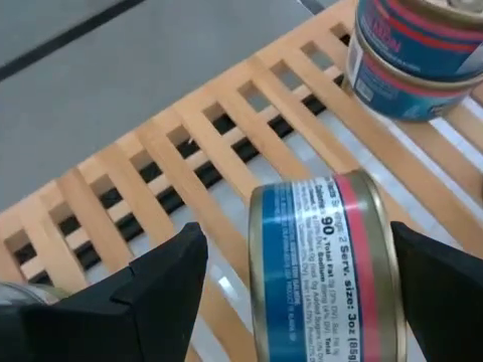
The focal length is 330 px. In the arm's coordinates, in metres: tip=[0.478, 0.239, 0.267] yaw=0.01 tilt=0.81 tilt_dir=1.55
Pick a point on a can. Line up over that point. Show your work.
Can: pixel (325, 280)
Spot straight below the gripper: (294, 241)
Gap right in the picture: about 0.006 m
Gap up in the picture: about -0.016 m
Picture right, in the arm's axes = (cos(yaw), sin(yaw)) = (cos(0.01), sin(0.01)) = (1.000, 0.010)
Picture up, in the arm's axes = (-sin(yaw), cos(yaw)) = (-0.010, 1.000)
Move = gap right * picture right + gap up * picture up = 0.006 * (1.000, 0.010) + (-0.016) * (-0.010, 1.000) = (0.006, -0.016) m
Target = tip + move = (0.478, 0.239) + (0.006, -0.016) = (0.484, 0.223) m
Length of the move = sqrt(0.006^2 + (-0.016)^2) = 0.017 m
Lined up before the move (within 0.02 m)? 0.017 < 0.02, so yes
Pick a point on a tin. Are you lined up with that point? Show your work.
Tin: pixel (410, 99)
Spot straight below the gripper: (294, 241)
Gap right in the picture: about 0.069 m
Gap up in the picture: about 0.088 m
Picture right, in the arm's axes = (cos(yaw), sin(yaw)) = (cos(0.01), sin(0.01)) = (1.000, 0.010)
Picture up, in the arm's axes = (-sin(yaw), cos(yaw)) = (-0.010, 1.000)
Move = gap right * picture right + gap up * picture up = 0.069 * (1.000, 0.010) + 0.088 * (-0.010, 1.000) = (0.068, 0.089) m
Target = tip + move = (0.478, 0.239) + (0.068, 0.089) = (0.546, 0.328) m
Length of the move = sqrt(0.068^2 + 0.089^2) = 0.112 m
Lined up (within 0.02 m)? 0.112 >= 0.02, so no
